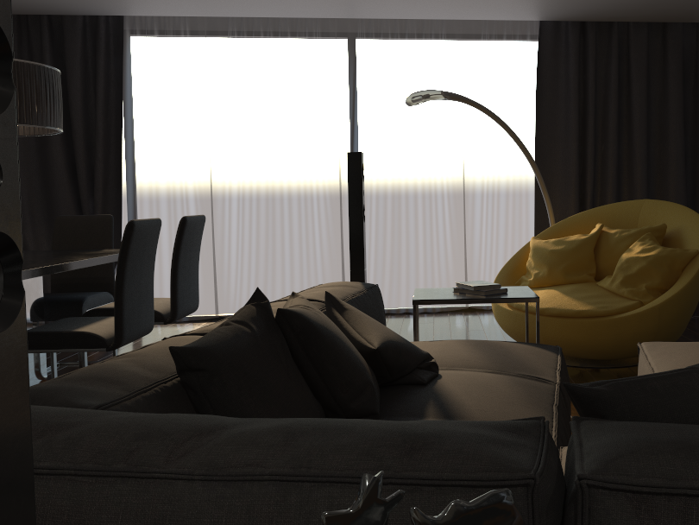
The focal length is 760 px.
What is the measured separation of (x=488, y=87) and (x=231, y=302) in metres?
2.94

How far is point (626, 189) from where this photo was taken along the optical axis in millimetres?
6442

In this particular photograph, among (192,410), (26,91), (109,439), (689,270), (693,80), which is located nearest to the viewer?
(109,439)

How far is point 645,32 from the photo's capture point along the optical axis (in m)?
6.18

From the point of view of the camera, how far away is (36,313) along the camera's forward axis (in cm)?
452

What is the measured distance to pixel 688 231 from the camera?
4.54 meters

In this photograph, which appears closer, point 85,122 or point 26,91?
point 26,91

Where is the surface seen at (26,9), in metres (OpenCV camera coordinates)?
(-2.39, -1.90, 6.06)

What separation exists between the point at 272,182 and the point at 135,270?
127 inches

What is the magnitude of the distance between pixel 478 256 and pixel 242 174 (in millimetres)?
2175

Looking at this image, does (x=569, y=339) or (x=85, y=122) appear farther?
(x=85, y=122)

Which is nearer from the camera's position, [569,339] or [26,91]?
[26,91]

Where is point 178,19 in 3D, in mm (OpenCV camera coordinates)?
(-1427, -2056, 6642)

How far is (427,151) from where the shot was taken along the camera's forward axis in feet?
22.0

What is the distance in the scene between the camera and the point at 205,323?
6.77 metres

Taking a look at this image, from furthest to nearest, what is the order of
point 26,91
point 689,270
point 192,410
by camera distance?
point 689,270 → point 26,91 → point 192,410

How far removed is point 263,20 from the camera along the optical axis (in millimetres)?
6663

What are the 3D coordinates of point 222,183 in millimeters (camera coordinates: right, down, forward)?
(-1083, -687, 6794)

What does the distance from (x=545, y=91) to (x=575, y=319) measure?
2724mm

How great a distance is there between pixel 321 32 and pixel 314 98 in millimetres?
578

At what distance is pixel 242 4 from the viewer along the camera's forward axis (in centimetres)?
579

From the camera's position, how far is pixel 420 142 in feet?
22.1

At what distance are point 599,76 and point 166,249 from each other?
4.04m
